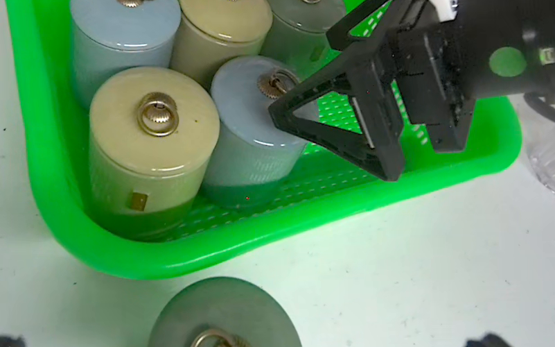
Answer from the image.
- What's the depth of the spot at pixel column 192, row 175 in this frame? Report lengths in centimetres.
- 28.8 centimetres
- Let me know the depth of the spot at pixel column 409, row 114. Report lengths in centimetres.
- 23.0 centimetres
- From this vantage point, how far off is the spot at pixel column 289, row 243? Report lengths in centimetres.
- 38.2 centimetres
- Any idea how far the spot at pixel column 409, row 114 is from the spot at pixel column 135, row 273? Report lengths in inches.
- 5.9 inches
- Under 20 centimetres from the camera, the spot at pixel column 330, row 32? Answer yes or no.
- No
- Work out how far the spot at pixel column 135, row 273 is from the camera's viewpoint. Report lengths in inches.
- 9.1 inches
